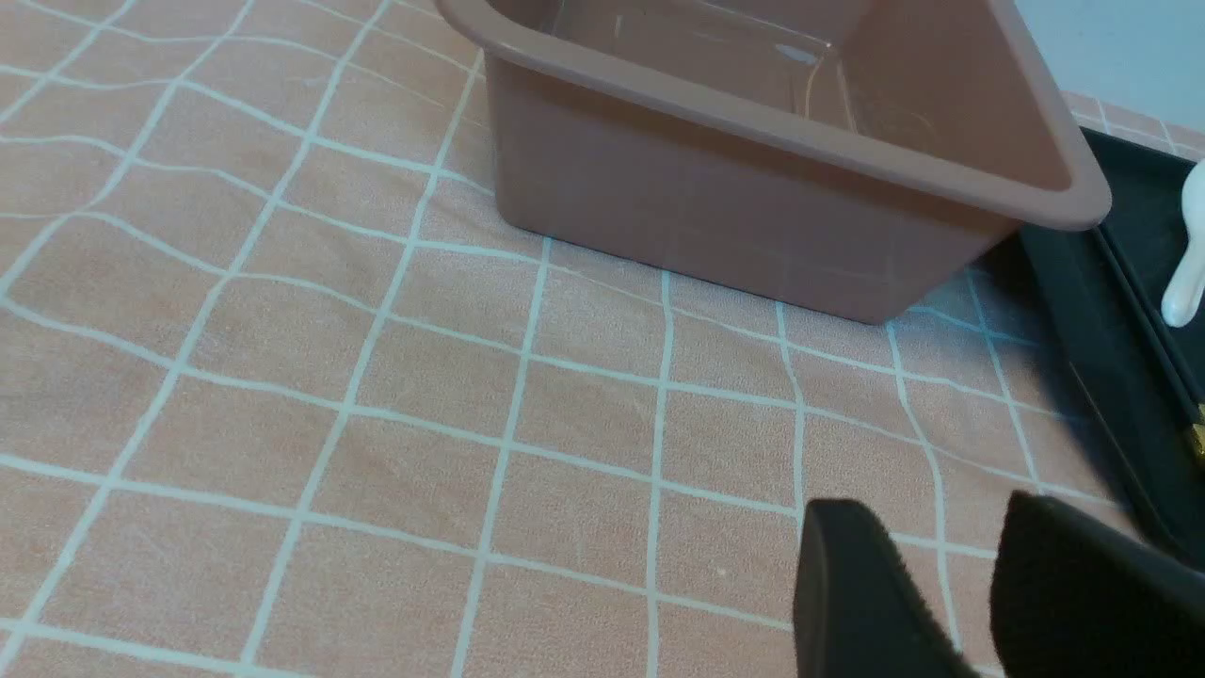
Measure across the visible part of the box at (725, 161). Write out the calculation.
Real span ~ 21.4 cm
Edge pixels: (494, 161), (1096, 161)
Span in pixels = 1096 - 494 = 602 px
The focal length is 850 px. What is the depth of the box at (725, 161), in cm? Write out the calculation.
Depth = focal length * real span / span in pixels = 850 * 21.4 / 602 = 30.2 cm
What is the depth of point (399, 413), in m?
0.26
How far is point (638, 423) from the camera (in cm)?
28.7
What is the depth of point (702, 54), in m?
0.49
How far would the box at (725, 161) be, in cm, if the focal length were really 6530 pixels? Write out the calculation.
Depth = focal length * real span / span in pixels = 6530 * 21.4 / 602 = 232.1 cm
